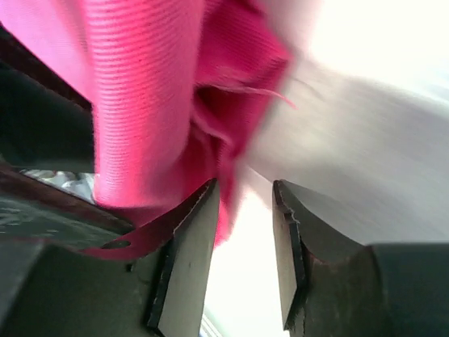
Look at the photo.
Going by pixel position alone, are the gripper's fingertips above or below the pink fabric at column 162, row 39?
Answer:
below
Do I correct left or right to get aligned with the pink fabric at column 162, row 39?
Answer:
left
